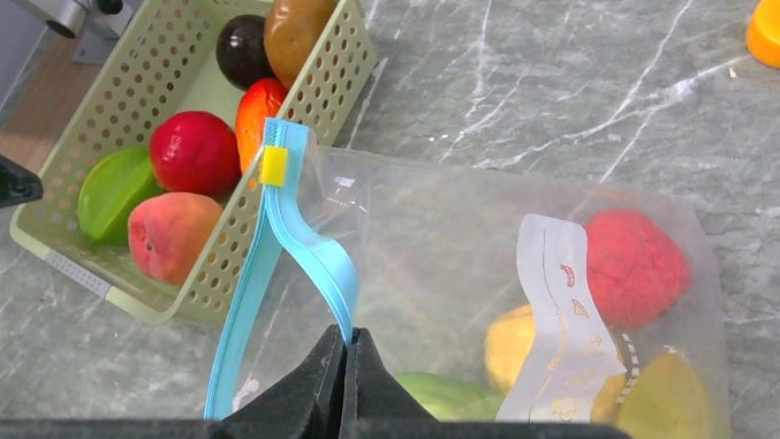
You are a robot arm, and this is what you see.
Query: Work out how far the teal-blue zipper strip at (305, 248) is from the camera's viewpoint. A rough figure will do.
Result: 14 centimeters or so.
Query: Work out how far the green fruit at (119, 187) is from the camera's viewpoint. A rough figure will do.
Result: 44 centimeters or so.
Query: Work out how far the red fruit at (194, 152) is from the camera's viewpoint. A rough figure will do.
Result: 40 centimeters or so.
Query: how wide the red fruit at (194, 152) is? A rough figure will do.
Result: The red fruit at (194, 152): about 7 centimeters.
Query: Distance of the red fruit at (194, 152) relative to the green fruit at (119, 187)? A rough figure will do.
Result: ~10 centimeters
